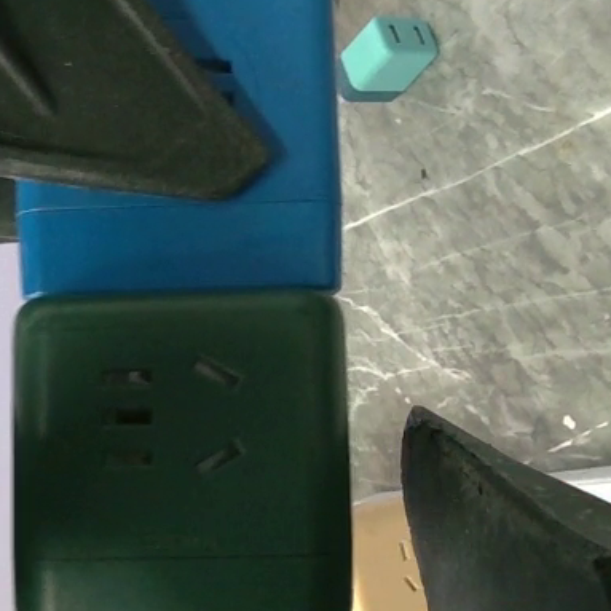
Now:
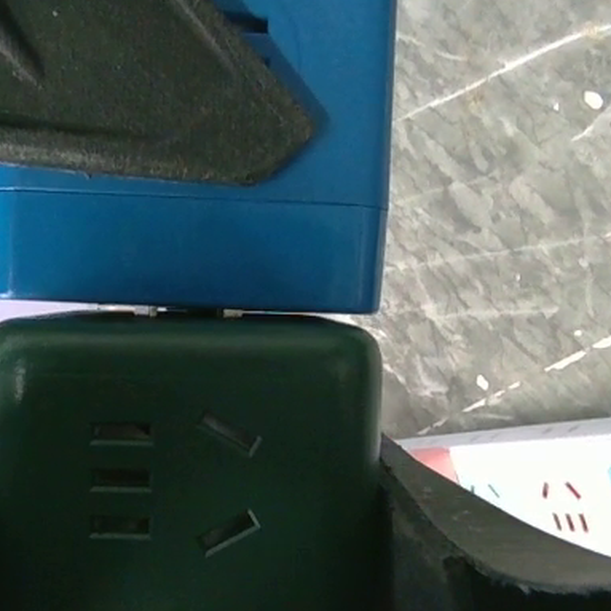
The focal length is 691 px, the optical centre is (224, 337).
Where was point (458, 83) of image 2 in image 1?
[547, 133]
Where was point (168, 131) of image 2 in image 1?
moved
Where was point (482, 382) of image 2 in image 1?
[569, 421]
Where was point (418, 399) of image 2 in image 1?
[502, 440]
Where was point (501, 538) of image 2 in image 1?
on the gripper
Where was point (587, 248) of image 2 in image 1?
out of view
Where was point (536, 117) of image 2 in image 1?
out of view
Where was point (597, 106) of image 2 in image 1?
out of view
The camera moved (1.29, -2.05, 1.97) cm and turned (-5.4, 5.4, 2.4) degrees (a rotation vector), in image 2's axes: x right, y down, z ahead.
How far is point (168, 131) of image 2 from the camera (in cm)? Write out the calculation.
Same point in image 1: it moved, so can't triangulate
Depth ≈ 9.1 cm
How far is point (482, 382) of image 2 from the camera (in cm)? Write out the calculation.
Same point in image 1: (569, 421)
Lens distortion: small
With the camera's turn undone = (569, 421) rotated by (5.4, -5.4, -2.4) degrees = (491, 341)
Parallax in y = 341 - 382 = -41 px
Pixels from centre = 341 - 337 = 4 px
Depth = (focal length * move down - pixels from centre * move ahead) / parallax = (691 * (-2.05) - 4 * 1.97) / (-41) = (-1416.55 - 7.88) / (-41) = -1424.43 / (-41) = 34.7 cm
